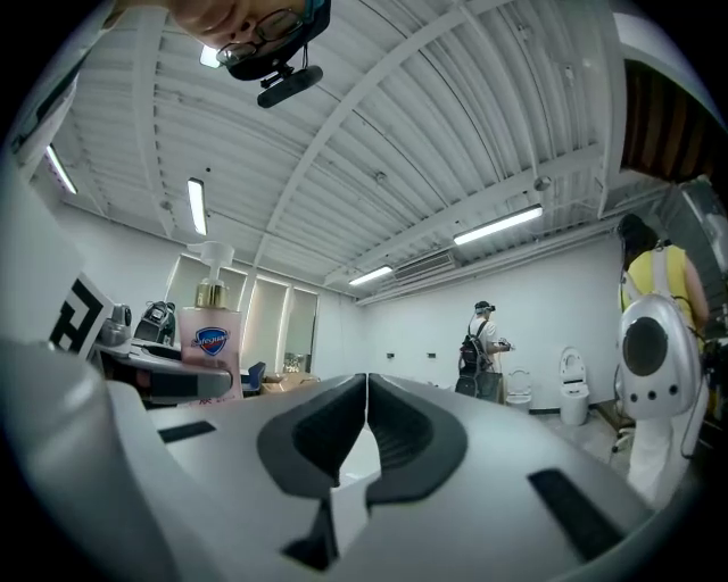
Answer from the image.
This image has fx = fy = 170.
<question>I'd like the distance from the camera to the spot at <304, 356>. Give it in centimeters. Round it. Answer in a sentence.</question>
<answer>From the lens, the spot at <304, 356> is about 412 centimeters away.</answer>
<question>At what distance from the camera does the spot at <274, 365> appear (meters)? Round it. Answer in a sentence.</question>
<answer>The z-distance from the camera to the spot at <274, 365> is 3.60 meters.</answer>
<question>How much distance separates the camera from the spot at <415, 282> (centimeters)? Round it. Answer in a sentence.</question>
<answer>The spot at <415, 282> appears at a camera distance of 373 centimeters.</answer>
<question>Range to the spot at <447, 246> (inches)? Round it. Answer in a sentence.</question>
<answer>Relative to the camera, the spot at <447, 246> sits at a depth of 102 inches.</answer>
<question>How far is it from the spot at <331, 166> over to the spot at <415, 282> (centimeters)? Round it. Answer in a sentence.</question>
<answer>From the spot at <331, 166> to the spot at <415, 282> it is 282 centimeters.</answer>
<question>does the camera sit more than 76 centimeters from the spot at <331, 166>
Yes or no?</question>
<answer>Yes</answer>
